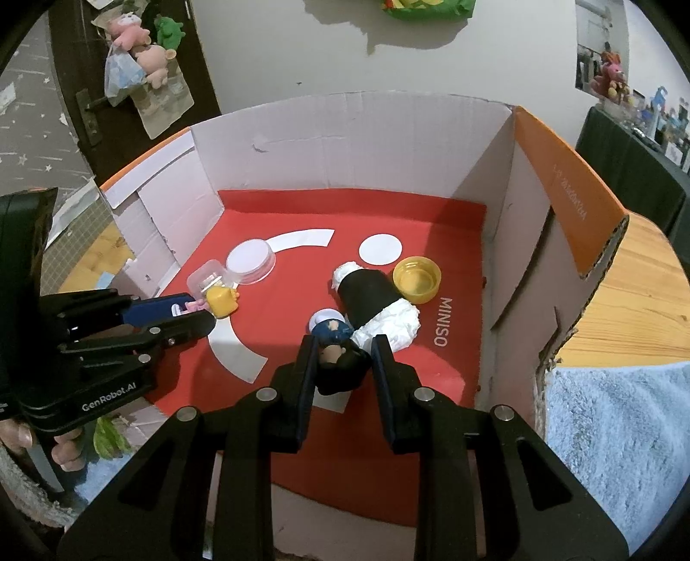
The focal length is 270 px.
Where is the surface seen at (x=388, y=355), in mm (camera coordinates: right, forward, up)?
(18, 102, -32)

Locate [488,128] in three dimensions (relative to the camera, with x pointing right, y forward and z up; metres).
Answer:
(0.093, 0.132, 0.094)

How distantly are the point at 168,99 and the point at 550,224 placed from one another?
1432 mm

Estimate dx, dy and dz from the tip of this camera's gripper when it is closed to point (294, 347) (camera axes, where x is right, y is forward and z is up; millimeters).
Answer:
(-30, 26, -7)

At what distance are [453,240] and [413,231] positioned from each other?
0.032 meters

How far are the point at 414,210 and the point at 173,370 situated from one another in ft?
0.711

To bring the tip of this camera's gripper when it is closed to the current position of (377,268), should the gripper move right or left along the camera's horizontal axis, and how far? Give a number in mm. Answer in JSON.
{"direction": "right", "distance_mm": 23}

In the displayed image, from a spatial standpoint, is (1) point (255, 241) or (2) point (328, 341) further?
(1) point (255, 241)

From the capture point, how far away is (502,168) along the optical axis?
5.78 inches

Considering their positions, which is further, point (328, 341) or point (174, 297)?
point (174, 297)

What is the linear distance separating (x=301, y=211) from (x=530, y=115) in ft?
0.663

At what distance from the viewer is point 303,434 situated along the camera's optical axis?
0.068 meters

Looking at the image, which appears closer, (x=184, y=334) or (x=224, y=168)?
(x=184, y=334)

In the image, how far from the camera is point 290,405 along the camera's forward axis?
0.244ft

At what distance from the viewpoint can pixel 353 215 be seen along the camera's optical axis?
8.86 inches

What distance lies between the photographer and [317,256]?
205mm

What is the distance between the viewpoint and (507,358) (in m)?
0.111

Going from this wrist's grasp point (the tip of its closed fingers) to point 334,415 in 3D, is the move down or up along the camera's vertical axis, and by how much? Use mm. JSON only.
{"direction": "down", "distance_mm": 34}

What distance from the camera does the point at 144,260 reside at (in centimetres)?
18.9

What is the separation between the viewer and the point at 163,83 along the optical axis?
2.432 feet

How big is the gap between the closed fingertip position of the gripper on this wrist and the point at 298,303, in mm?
60

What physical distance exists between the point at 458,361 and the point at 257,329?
12.6cm

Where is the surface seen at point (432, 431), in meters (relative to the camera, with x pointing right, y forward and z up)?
(0.024, 0.059, -0.042)

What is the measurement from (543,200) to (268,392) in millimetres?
131

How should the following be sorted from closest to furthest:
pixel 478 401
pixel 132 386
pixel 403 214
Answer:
pixel 132 386 < pixel 478 401 < pixel 403 214

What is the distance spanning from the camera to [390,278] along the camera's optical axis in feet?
0.587

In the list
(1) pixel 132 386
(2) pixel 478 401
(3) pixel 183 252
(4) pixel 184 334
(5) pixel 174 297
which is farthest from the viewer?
(3) pixel 183 252
